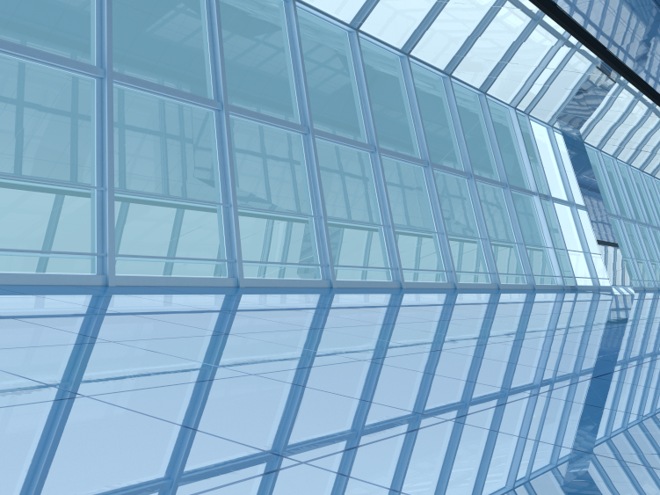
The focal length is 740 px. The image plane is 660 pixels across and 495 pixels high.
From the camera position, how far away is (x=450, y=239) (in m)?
37.0

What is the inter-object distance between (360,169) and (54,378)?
124ft

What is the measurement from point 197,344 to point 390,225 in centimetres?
868

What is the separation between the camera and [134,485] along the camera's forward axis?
2188 mm

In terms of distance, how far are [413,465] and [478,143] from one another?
37354mm

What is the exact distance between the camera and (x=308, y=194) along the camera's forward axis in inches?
1690

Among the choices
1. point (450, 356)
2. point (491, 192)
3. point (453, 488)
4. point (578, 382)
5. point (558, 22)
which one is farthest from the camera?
point (491, 192)

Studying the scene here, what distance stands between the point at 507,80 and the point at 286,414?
44.5 feet

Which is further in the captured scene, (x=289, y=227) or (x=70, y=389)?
(x=289, y=227)

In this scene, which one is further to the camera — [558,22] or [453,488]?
[558,22]

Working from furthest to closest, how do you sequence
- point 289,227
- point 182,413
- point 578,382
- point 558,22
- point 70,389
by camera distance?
point 289,227 → point 558,22 → point 578,382 → point 70,389 → point 182,413

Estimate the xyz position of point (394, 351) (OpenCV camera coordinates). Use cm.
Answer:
(41, 61, 523)

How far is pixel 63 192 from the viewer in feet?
176

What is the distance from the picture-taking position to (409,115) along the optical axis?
4018 cm

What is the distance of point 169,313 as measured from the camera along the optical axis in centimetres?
614

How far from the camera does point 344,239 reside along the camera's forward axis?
133 feet

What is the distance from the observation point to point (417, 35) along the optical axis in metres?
12.8

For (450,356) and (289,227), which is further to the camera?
(289,227)

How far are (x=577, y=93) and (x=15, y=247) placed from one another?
1887 inches

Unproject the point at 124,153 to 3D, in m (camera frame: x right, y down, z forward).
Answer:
(-14.09, -6.12, 51.96)

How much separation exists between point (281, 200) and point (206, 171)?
682cm

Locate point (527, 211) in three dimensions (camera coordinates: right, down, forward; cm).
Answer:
(967, -171, 3810)

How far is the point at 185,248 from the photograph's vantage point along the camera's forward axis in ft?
160
